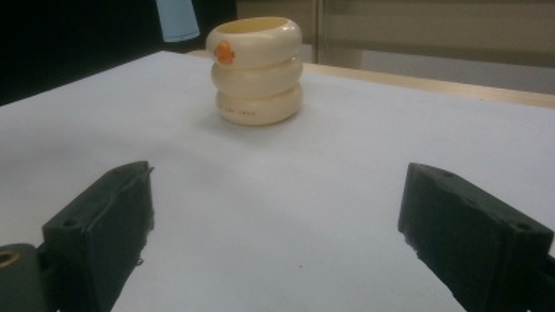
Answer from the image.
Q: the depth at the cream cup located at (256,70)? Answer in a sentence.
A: The photo places the cream cup located at (256,70) at a depth of 31.6 cm.
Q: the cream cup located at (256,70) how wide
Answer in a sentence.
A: The real-world width of the cream cup located at (256,70) is close to 9.6 cm.
